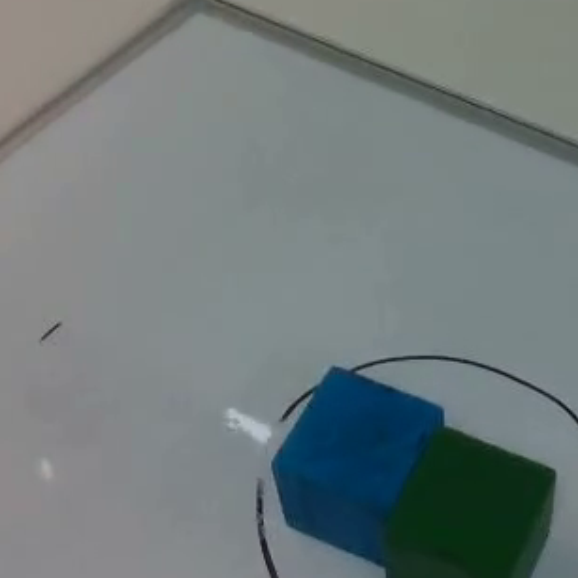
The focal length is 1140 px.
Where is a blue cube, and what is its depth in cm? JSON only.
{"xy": [360, 435], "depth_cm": 42.5}
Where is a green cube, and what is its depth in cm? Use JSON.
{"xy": [469, 524], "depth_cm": 40.1}
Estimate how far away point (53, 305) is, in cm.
53.3
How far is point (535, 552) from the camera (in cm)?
43.1
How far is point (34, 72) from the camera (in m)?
0.647
